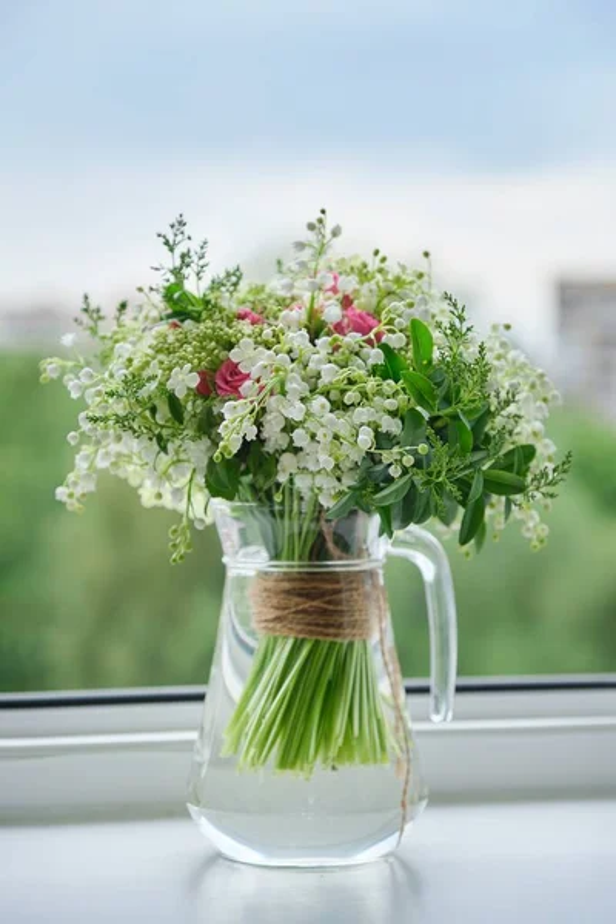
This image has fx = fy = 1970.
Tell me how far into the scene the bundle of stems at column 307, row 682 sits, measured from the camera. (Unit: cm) ~108.8 centimeters
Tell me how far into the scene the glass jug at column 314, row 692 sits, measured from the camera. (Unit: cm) ~108.8 centimeters
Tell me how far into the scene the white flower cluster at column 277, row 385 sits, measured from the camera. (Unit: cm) ~103.0 centimeters
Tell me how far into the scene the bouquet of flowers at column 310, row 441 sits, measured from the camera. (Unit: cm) ~103.3 centimeters
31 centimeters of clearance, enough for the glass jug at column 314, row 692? yes
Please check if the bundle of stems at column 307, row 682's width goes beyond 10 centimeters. no
